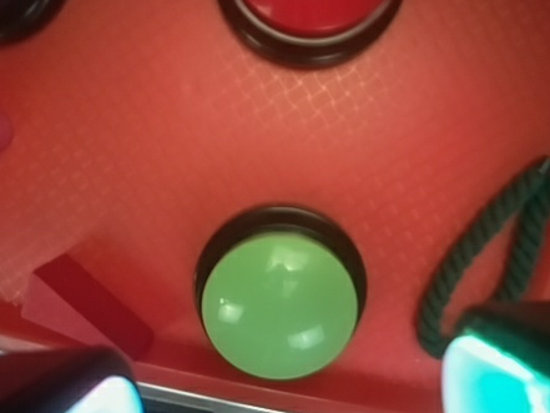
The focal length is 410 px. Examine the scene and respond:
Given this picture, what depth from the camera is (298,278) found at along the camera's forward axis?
181mm

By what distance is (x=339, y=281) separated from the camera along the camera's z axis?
0.593 ft

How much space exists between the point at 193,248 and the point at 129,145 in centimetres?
6.1

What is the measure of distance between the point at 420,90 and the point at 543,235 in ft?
0.323

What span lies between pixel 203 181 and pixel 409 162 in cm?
10.4

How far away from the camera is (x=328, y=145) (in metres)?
0.204

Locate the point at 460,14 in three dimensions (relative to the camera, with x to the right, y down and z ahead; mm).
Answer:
(89, -93, 193)

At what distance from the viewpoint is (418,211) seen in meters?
0.208

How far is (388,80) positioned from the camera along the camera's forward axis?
19.9 cm

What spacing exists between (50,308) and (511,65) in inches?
9.95

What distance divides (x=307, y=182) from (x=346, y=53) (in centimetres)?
6.3

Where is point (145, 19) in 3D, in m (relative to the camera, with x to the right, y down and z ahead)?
(-0.062, -0.089, 0.197)

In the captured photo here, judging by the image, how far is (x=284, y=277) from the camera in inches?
7.11

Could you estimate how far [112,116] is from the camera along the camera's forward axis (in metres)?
0.204

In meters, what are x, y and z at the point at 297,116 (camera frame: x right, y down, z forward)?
(0.011, -0.044, 0.203)

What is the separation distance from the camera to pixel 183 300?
0.718 ft

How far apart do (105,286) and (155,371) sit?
0.052 meters

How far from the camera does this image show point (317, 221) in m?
0.194
